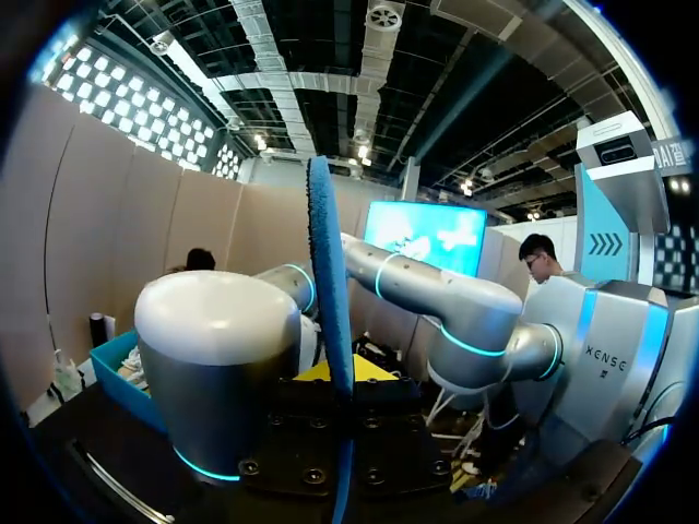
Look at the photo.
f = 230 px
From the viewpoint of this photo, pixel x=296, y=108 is 4.28 metres away.
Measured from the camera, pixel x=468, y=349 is 0.29 metres away.
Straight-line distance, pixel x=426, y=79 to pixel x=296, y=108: 2.91 metres.
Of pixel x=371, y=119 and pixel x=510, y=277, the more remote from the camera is pixel x=371, y=119.
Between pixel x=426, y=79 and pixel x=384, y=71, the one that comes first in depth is pixel x=384, y=71.
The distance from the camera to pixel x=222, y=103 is 4.00 metres.
